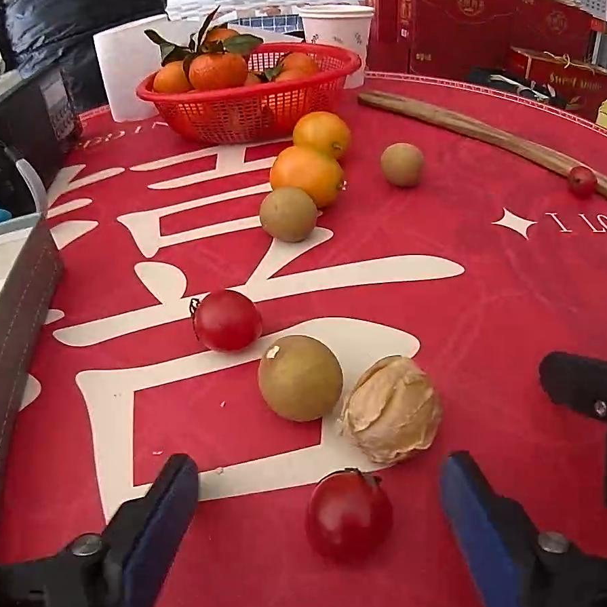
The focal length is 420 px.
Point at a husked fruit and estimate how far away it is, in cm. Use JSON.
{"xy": [391, 409], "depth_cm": 10.9}
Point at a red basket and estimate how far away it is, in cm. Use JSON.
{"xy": [254, 94], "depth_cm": 20.9}
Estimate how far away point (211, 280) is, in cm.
17.6
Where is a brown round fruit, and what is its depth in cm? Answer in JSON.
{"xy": [300, 377], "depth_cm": 11.8}
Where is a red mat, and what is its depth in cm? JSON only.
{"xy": [397, 311], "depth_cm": 16.1}
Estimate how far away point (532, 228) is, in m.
0.20
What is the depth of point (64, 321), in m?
0.17
